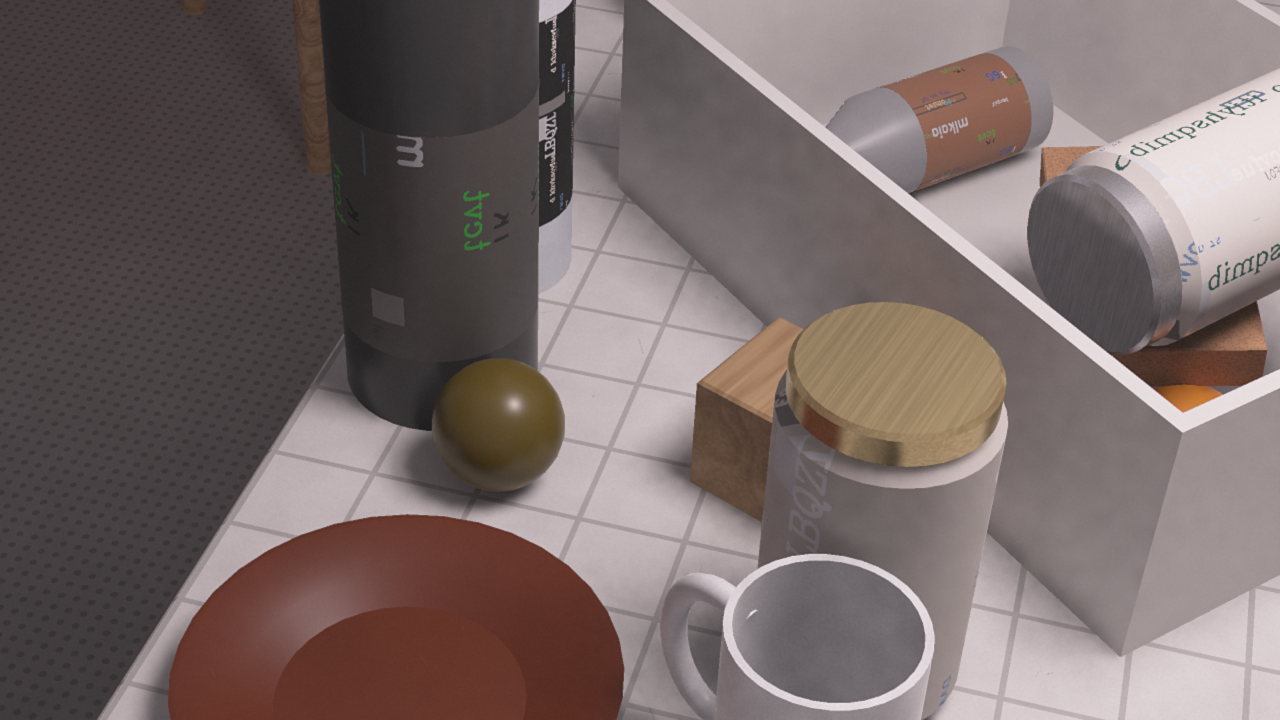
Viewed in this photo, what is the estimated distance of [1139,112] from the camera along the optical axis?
3.464ft

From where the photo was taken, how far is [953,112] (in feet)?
3.317

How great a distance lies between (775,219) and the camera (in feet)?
3.006

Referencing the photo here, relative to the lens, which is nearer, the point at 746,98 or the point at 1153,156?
the point at 1153,156

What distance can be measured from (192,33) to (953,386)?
181.6 cm

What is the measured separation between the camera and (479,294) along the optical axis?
84.6 cm

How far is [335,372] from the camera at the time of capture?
0.917 m

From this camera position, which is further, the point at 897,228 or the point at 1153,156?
the point at 897,228

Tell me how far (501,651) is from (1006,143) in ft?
1.369

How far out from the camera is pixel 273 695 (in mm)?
762

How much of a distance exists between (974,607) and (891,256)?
0.496ft

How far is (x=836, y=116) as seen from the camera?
101.3 cm

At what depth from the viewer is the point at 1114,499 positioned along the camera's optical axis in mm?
768

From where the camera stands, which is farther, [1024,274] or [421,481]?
[1024,274]

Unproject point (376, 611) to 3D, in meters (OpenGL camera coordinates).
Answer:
(-0.105, -0.101, -0.797)

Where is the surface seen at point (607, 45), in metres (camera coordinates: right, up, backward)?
(-0.019, 0.182, -1.152)

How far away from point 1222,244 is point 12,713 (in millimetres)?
1096
